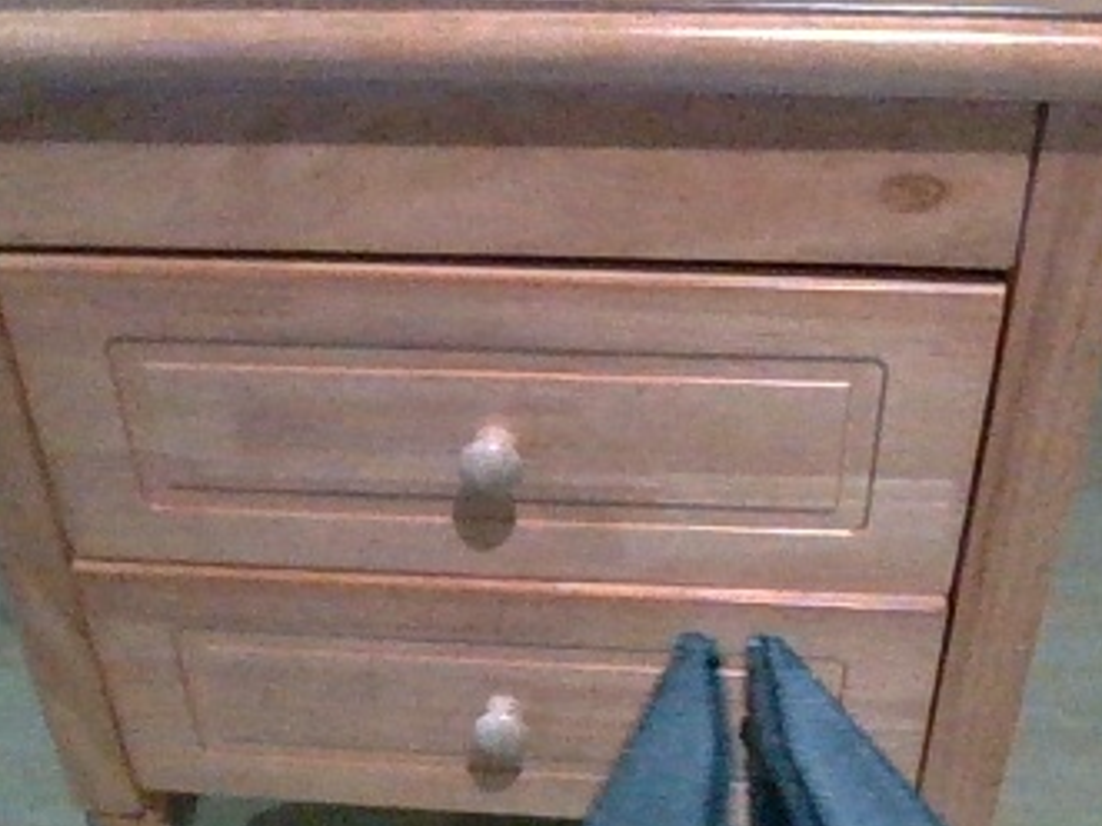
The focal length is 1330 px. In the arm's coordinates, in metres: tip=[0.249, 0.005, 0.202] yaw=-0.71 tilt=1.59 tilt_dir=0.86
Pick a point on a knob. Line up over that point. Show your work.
Knob: pixel (487, 461)
Where the gripper would land: below the image
Error right in the image ≈ -0.068 m
Error up in the image ≈ 0.378 m
Image right, in the arm's axes = (cos(yaw), sin(yaw)) = (cos(-0.71), sin(-0.71)) = (0.758, -0.652)
Image up, in the arm's axes = (-sin(yaw), cos(yaw)) = (0.652, 0.758)
Move = error right × image right + error up × image up = -0.068 × (0.758, -0.652) + 0.378 × (0.652, 0.758) = (0.195, 0.331) m
Goal = tip + move = (0.249, 0.005) + (0.195, 0.331) = (0.444, 0.336) m
Distance to move = √(0.195² + 0.331²) = 0.384 m
Lined up before the move (within 0.02 m)? 0.384 ≥ 0.02, so no
